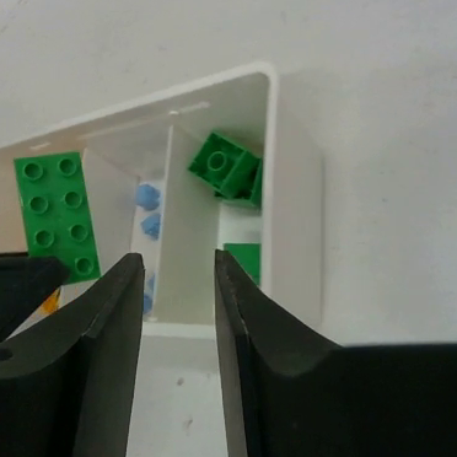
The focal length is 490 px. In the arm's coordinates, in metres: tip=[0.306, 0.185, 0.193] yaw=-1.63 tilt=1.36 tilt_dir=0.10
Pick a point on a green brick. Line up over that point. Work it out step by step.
Green brick: at (52, 187)
Spot straight below the gripper: (370, 334)
Gap right in the picture ≈ -0.084 m
Gap up in the picture ≈ 0.055 m
Picture right, in the arm's axes = (cos(yaw), sin(yaw)) = (cos(-1.63), sin(-1.63)) = (-0.059, -0.998)
Picture up, in the arm's axes = (-sin(yaw), cos(yaw)) = (0.998, -0.059)
Move = gap right × picture right + gap up × picture up = -0.084 × (-0.059, -0.998) + 0.055 × (0.998, -0.059) = (0.060, 0.081) m
Goal = tip + move = (0.306, 0.185) + (0.060, 0.081) = (0.366, 0.266) m
Distance to move = √(0.060² + 0.081²) = 0.101 m
Lined up before moving (within 0.02 m)? 0.101 ≥ 0.02, so no
